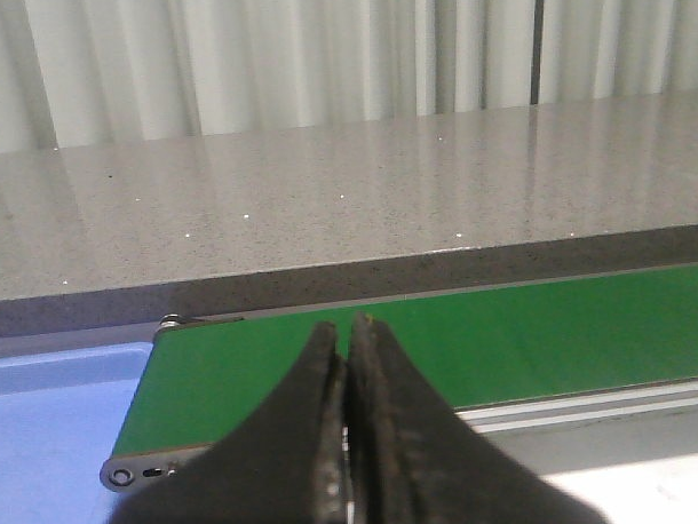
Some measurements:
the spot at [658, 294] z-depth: 49.3 cm.
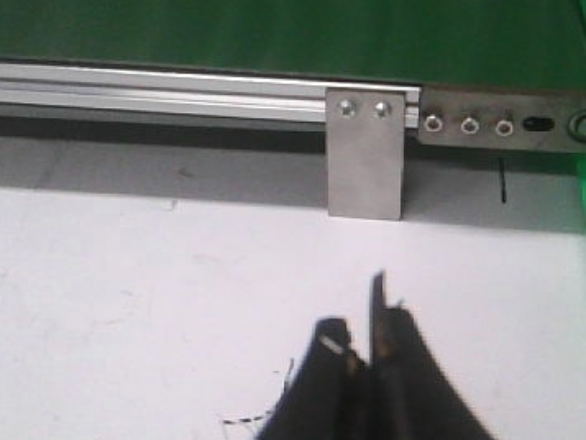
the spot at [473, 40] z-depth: 35.4 cm.
